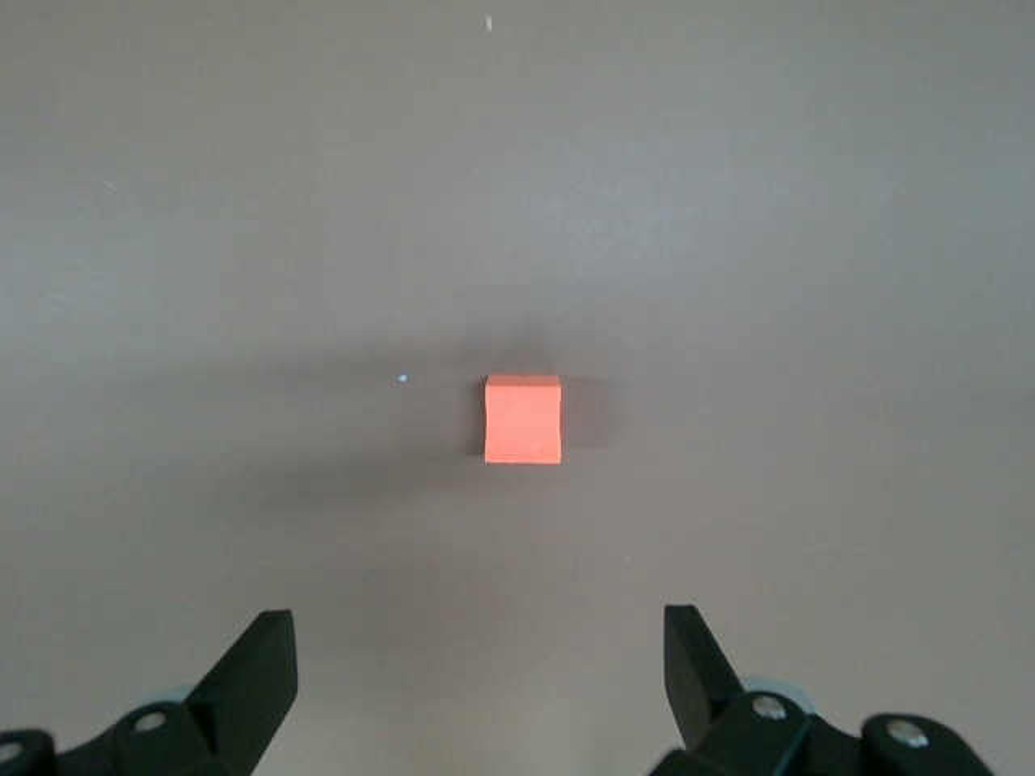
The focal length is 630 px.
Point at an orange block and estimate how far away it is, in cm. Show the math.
Pixel: (523, 403)
Opposite edges: (487, 419), (560, 419)
Span in pixels = 560 - 487 = 73 px
True span ≈ 5.7 cm
Distance = focal length * true span / span in pixels = 630 * 5.7 / 73 = 49.2 cm
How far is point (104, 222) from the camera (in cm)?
52.5
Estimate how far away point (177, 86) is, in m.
0.51
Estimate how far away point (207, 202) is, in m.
0.52
